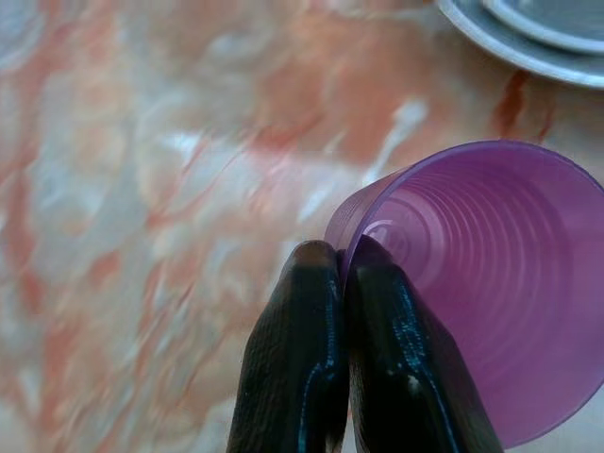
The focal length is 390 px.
Input: Could you estimate how far point [403, 176] is from the camera, in inches? Format: JSON
Output: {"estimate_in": 4.3}
Input: What's the z-distance of point [390, 122] from the camera, in inches? Format: JSON
Output: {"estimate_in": 8.0}
Input: What's the range from the camera to point [129, 121], in inches? Format: JSON
Output: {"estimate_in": 10.2}
Input: Pick the nearer of point [85, 404] and point [543, 326]. Format: JSON
Output: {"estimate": "point [543, 326]"}
Input: Distance of point [240, 170] relative to point [191, 171], in inches? Format: JSON
Output: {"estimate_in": 1.3}
